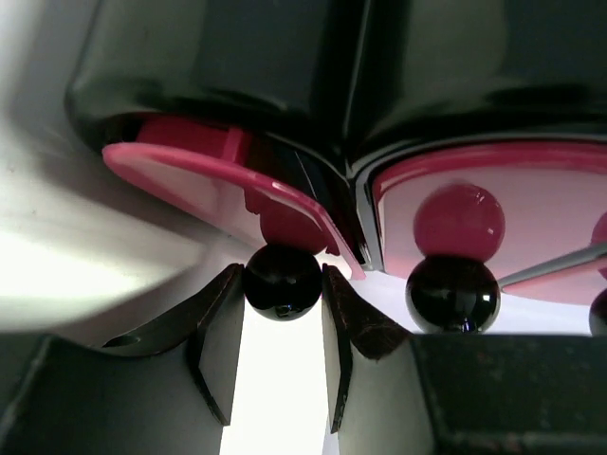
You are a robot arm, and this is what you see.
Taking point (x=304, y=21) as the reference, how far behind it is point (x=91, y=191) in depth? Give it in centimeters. 2.5
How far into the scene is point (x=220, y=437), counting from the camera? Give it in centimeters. 10.4
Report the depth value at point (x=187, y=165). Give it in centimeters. 7.3
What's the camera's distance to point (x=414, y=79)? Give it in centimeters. 6.4
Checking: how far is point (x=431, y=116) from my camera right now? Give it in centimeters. 6.4
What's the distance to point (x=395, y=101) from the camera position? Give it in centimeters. 6.7
